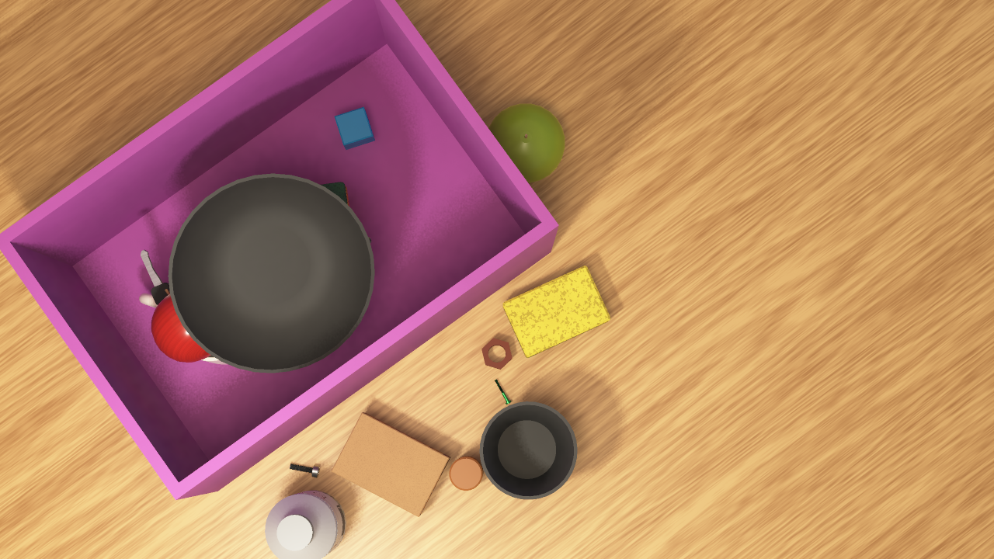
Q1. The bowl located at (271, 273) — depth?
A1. 1.56 m

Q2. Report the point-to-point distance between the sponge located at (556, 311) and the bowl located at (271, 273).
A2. 0.27 m

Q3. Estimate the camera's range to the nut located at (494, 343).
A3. 1.67 m

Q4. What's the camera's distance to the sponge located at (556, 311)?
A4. 1.65 m

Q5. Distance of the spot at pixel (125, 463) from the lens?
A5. 1.67 m

